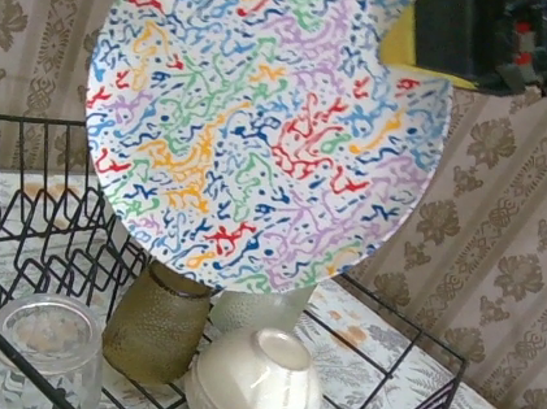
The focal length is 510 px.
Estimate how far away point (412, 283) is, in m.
0.799
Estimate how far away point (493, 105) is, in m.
0.705
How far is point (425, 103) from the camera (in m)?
0.310
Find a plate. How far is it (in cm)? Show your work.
Pixel: (259, 122)
Edges: (87, 130), (447, 130)
Apparent size = 447 - 87 = 360 px
Physical size ~ 25.0 cm
Distance from the camera = focal length * physical size / apparent size = 510 * 25.0 / 360 = 35.4 cm
